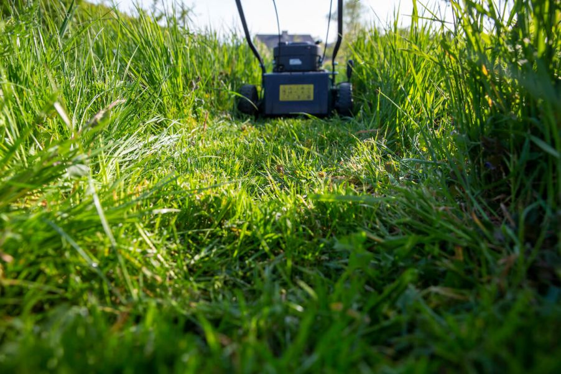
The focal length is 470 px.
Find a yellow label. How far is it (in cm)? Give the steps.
Position in the image: (296, 93)
Edge pixels: (278, 93), (313, 92)
Size in the image = sqrt((313 - 278)^2 + (93 - 92)^2) = 35 px
Actual size: about 13.0 cm
Distance from the camera = focal length * actual size / size in the image = 470 * 13.0 / 35 = 174.6 cm
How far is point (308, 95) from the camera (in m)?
1.77
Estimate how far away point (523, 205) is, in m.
0.80
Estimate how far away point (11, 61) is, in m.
0.94
